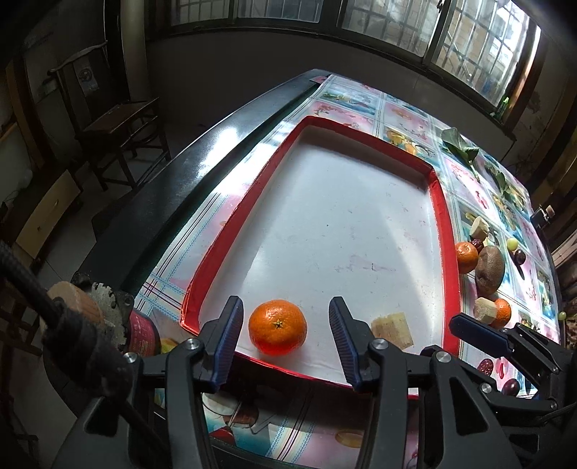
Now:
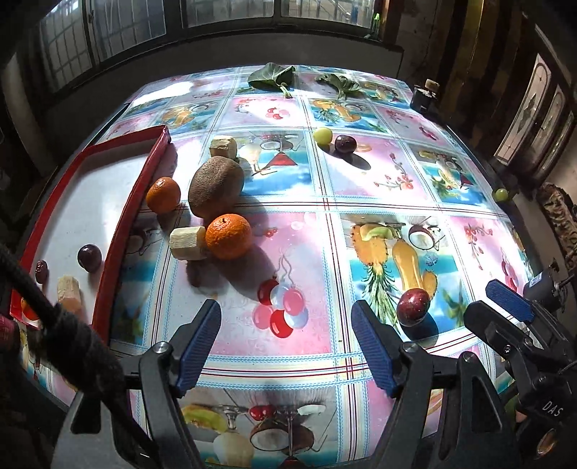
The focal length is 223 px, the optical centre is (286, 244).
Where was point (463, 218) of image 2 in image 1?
[547, 327]
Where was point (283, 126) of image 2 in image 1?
[490, 218]
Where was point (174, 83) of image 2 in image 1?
[369, 92]
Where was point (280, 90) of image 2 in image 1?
[470, 168]
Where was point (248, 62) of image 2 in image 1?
[390, 91]
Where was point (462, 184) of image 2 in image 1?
[549, 302]
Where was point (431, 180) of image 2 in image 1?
[541, 296]
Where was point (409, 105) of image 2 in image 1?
[530, 218]
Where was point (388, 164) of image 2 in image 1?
[529, 278]
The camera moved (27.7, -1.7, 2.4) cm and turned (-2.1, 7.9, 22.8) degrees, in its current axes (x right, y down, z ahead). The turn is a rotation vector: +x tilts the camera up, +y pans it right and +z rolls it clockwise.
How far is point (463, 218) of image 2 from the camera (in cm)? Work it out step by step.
Same point in image 1: (547, 327)
Lens distortion: too large to triangulate
Estimated depth ≈ 20.9 cm
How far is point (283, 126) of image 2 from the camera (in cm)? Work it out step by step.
Same point in image 1: (490, 218)
Lens distortion: too large to triangulate
Estimated depth ≈ 28.4 cm
